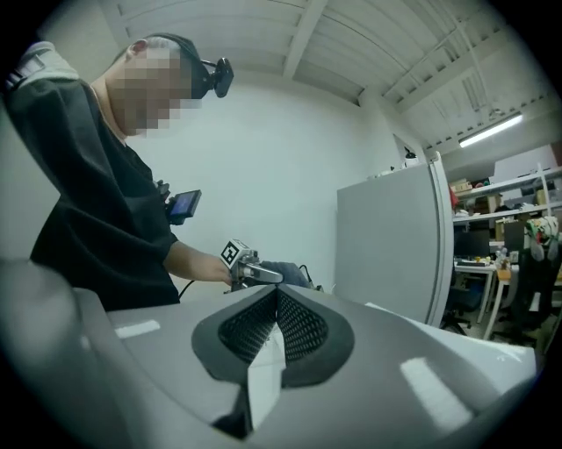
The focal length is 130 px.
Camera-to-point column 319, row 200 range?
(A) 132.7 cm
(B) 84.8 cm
B

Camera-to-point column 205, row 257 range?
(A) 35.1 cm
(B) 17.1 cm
A

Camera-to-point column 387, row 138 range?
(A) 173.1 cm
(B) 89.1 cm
B

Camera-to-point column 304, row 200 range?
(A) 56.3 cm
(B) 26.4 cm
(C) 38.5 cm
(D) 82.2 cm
D

